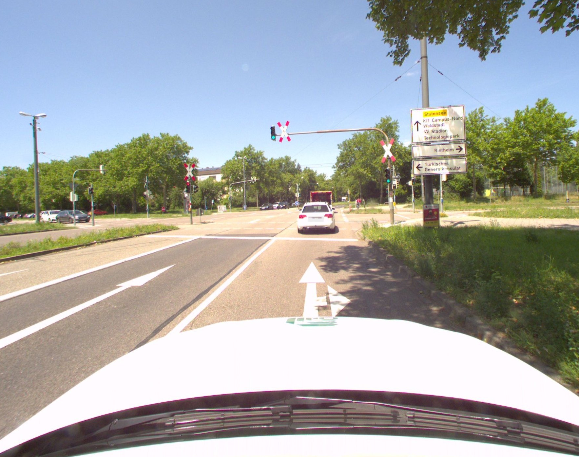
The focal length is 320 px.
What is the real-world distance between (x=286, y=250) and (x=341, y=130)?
1059cm

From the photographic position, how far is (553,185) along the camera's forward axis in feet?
161

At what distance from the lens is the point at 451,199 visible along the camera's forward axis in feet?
169

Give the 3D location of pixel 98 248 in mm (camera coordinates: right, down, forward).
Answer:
(-6869, 662, 12013)

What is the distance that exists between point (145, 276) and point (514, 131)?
51.7 m

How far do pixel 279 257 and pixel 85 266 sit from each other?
4.81 m

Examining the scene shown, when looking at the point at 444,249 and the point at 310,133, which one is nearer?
the point at 444,249

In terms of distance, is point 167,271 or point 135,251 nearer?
point 167,271

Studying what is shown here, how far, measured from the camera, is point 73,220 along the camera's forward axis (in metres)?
30.2

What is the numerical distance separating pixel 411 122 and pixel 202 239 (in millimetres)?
9731

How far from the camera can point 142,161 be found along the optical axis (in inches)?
2554

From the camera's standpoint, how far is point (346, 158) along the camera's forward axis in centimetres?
6073

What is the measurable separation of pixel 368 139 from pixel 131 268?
5102 cm

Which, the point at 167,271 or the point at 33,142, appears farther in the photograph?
the point at 33,142

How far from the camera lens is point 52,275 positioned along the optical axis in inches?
298

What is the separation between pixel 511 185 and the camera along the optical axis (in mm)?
52633

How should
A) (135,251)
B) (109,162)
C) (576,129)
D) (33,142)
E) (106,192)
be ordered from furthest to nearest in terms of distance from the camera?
(106,192) > (109,162) > (576,129) > (33,142) > (135,251)

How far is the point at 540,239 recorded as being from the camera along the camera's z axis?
29.7 ft

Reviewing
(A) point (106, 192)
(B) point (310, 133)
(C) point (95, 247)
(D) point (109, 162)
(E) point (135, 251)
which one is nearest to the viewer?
(E) point (135, 251)

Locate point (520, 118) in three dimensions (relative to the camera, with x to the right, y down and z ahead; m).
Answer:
(31.89, -15.04, 40.80)

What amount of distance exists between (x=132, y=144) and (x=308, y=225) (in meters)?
59.9

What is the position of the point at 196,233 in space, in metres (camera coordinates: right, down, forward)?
(-4.69, 0.19, 16.57)

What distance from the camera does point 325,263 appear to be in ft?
24.8
